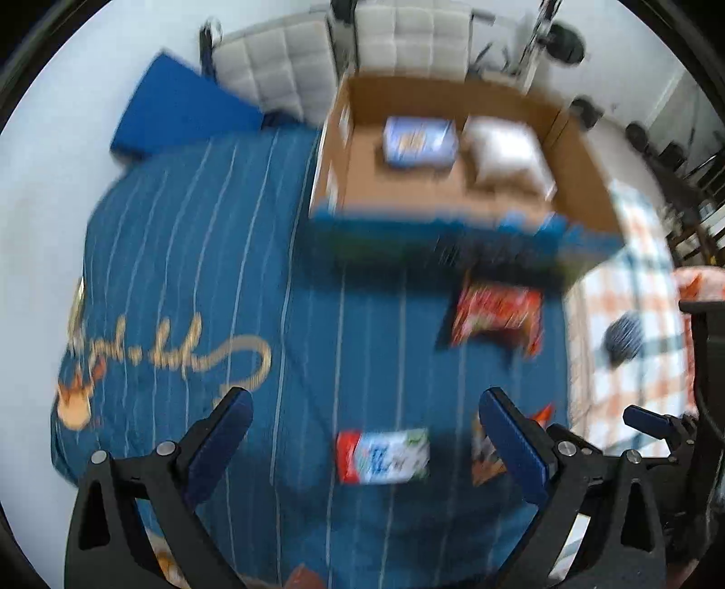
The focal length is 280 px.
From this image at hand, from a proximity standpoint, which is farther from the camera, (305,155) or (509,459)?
(305,155)

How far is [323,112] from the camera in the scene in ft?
2.467

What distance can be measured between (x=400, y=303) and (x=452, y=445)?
6.73 inches

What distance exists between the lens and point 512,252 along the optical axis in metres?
0.237

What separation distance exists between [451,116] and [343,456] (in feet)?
1.525

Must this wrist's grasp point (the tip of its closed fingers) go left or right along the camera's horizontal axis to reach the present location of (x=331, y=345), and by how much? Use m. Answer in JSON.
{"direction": "left", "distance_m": 0.035}

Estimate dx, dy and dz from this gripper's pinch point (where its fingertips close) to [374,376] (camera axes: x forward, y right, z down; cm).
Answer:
(16.1, 1.1, 3.9)

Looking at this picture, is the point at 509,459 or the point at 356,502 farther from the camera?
the point at 356,502

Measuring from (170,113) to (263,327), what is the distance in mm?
600

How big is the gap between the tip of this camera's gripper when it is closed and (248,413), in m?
0.056

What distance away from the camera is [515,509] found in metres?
0.234

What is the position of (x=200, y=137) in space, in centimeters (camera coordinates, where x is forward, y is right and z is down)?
(51.7, -41.2, -43.0)

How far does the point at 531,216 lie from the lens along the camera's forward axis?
0.326 m

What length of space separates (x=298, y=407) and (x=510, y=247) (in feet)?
0.891

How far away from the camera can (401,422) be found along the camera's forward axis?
0.910 ft

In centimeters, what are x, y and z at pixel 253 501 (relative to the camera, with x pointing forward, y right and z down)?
(25.7, -13.3, 23.4)

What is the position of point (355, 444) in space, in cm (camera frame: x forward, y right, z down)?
(25.3, -0.9, 13.6)

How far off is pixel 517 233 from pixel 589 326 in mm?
214

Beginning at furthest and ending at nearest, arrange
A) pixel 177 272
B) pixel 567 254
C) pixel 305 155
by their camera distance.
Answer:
pixel 305 155
pixel 177 272
pixel 567 254

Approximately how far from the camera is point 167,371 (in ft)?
0.990

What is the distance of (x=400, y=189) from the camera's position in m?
0.346

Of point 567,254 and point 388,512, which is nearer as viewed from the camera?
point 567,254

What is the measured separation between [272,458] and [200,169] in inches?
17.68

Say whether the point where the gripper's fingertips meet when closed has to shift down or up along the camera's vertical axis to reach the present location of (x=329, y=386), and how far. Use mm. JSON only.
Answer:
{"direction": "down", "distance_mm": 51}

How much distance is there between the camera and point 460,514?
24.1 cm

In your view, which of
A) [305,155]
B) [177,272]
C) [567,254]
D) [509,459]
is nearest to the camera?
[509,459]

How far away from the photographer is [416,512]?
0.811 feet
